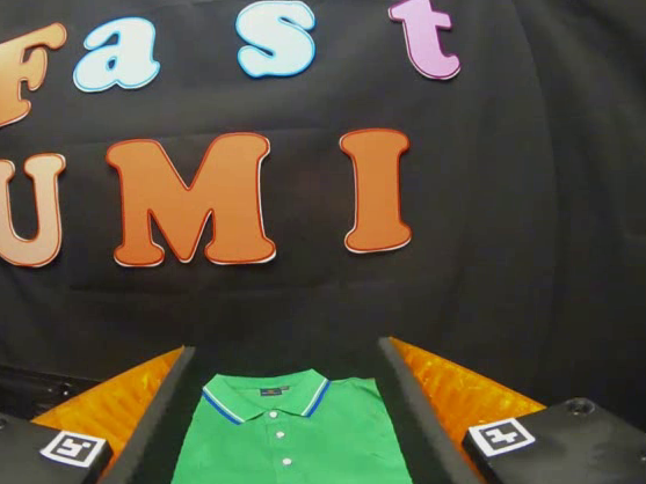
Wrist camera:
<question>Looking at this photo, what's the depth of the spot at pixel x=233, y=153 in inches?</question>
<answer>31.1 inches.</answer>
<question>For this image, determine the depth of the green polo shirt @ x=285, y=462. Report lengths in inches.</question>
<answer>13.5 inches.</answer>
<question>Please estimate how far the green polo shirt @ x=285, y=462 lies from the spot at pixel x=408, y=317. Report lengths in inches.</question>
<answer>24.7 inches.</answer>
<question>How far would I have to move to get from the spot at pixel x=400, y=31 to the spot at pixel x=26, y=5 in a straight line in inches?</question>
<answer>46.0 inches.</answer>
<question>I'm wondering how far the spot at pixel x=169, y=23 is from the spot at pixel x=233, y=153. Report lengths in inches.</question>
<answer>17.8 inches.</answer>
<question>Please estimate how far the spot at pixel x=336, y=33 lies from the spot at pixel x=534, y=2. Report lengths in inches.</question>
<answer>30.6 inches.</answer>
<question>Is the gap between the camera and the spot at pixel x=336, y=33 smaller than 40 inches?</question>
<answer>Yes.</answer>
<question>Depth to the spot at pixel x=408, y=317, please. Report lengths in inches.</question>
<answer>36.1 inches.</answer>
